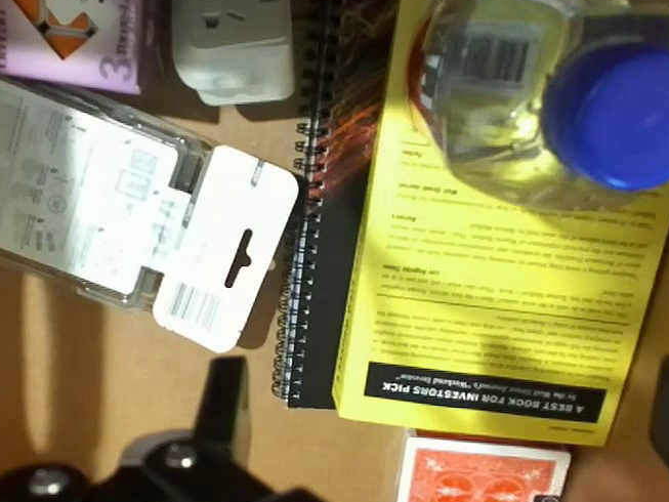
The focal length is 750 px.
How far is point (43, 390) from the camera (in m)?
0.429
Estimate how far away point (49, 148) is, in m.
0.355
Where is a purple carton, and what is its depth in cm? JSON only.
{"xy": [72, 14], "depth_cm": 29.5}
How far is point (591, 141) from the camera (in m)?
0.157
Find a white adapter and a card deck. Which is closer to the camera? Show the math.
White adapter: pixel (234, 32), depth ≈ 30.6 cm
Card deck: pixel (481, 491), depth ≈ 43.0 cm
Comparison: 30.6 < 43.0
Answer: white adapter
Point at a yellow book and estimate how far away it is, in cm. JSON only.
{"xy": [495, 314], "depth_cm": 36.4}
